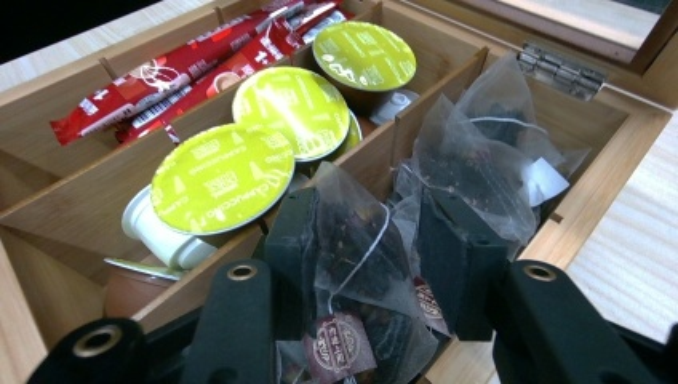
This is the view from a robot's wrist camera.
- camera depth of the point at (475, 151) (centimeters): 13.9
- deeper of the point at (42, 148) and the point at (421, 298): point at (42, 148)
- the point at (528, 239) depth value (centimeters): 11.5
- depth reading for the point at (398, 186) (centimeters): 15.8
